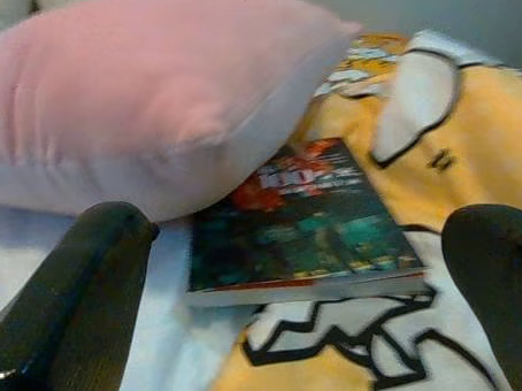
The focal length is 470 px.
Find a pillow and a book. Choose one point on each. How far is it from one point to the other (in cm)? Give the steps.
Pillow: at (147, 98), depth ≈ 23.0 cm
Book: at (306, 231), depth ≈ 30.8 cm
Gap in the image plane ≈ 11.2 cm
Depth gap = 30.8 − 23.0 = 7.8 cm
Distance = √(gap in the image plane² + depth gap²) = √(11.2² + 7.8²) = 13.6 cm
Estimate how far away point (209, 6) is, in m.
0.340
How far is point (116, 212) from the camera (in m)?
0.094
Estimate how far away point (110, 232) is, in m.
0.084
